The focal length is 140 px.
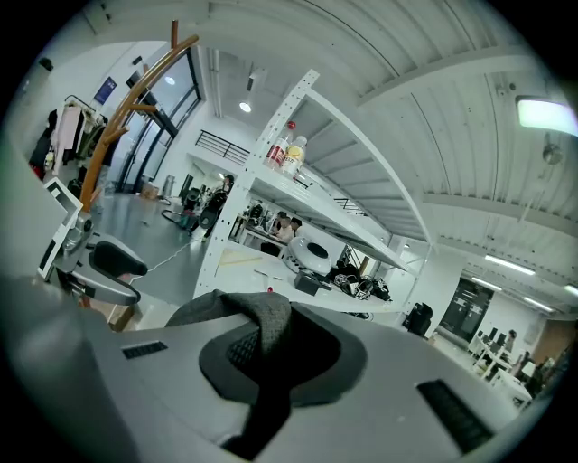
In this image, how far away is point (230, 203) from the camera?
409 millimetres

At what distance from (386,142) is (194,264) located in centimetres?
321.4

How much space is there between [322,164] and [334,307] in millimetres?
999

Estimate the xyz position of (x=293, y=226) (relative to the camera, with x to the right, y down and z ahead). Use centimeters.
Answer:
(8.8, -17.7, 265.3)

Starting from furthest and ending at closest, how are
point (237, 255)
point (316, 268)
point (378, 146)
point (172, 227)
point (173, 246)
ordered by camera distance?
point (172, 227)
point (173, 246)
point (378, 146)
point (316, 268)
point (237, 255)

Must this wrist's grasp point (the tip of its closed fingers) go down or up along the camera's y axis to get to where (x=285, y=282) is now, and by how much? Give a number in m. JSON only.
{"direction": "down", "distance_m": 0.197}

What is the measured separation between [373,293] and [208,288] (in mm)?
1582

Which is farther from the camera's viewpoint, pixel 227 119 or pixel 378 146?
pixel 227 119

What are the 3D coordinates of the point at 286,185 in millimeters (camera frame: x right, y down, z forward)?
(-9, -174, 461)

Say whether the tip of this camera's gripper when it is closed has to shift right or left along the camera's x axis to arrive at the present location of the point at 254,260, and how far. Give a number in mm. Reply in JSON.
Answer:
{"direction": "left", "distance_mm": 208}

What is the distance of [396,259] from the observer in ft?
2.855

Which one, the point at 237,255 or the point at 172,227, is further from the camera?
the point at 172,227

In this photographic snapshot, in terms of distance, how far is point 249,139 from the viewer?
16.376 ft

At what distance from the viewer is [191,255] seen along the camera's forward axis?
198.1 centimetres

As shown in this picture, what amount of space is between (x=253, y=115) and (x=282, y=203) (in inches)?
222.20

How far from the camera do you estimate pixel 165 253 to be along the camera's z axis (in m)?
1.611

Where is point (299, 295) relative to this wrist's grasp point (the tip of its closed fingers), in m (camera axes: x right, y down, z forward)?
(0.055, 0.234, 0.520)

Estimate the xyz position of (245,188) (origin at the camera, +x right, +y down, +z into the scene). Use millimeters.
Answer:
(-143, -152, 416)

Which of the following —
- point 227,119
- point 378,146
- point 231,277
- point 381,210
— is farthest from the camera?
point 227,119

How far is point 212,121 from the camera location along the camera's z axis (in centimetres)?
426.3

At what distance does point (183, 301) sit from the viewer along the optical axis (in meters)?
1.081

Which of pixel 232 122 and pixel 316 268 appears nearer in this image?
pixel 316 268

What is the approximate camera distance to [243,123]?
4.754m

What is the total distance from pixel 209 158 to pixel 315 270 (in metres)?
6.167

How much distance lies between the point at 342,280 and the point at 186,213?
350.4 cm

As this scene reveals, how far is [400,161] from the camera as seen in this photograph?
151.9 centimetres

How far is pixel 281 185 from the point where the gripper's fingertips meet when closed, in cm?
41.4
